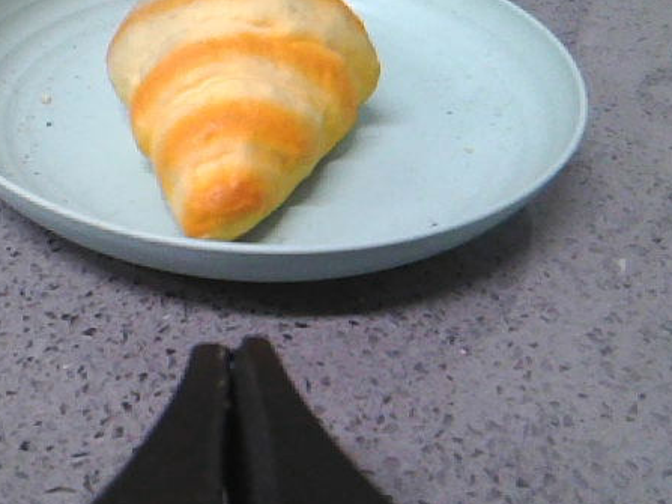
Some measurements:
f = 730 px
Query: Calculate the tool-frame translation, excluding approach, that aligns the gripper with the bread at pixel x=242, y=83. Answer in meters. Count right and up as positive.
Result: (0.001, 0.030)
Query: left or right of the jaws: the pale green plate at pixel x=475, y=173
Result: right
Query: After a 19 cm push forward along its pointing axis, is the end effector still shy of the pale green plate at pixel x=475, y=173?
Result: Nope.
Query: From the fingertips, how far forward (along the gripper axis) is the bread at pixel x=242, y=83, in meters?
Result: 0.096
